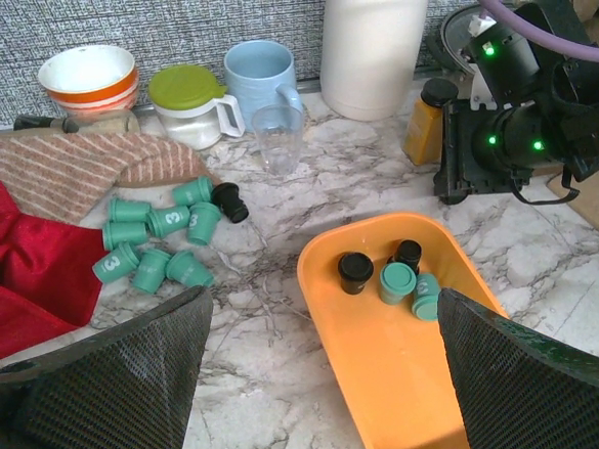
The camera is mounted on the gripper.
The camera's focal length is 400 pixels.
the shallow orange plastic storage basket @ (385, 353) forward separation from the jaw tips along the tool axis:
0.091 metres
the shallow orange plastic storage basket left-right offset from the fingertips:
right 0.064 metres
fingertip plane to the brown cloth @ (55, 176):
0.269 metres
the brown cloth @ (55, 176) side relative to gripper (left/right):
left
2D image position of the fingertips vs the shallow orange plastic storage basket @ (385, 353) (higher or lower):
higher
